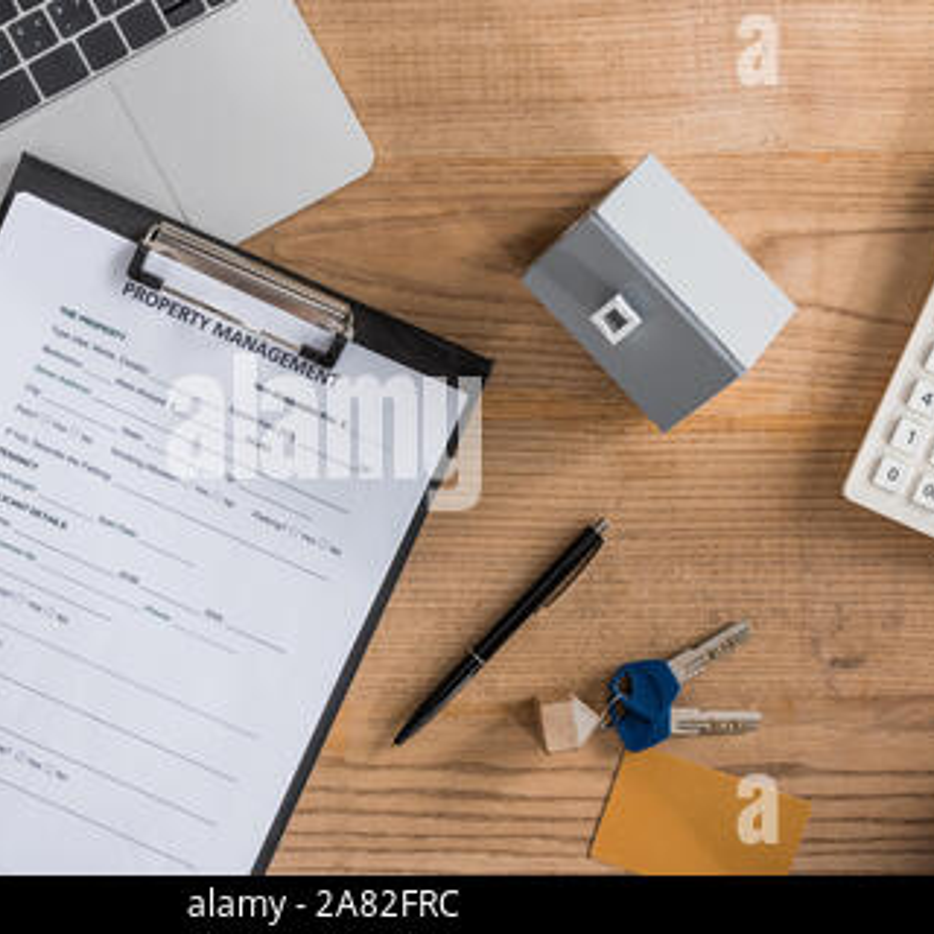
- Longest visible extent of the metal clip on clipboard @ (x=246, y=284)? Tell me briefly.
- About 9.7 centimetres, I think.
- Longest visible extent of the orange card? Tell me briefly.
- About 8.8 centimetres, I think.
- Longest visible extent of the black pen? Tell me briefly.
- About 13.5 centimetres, I think.
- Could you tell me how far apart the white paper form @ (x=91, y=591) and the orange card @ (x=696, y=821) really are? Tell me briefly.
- Roughly 28.8 centimetres.
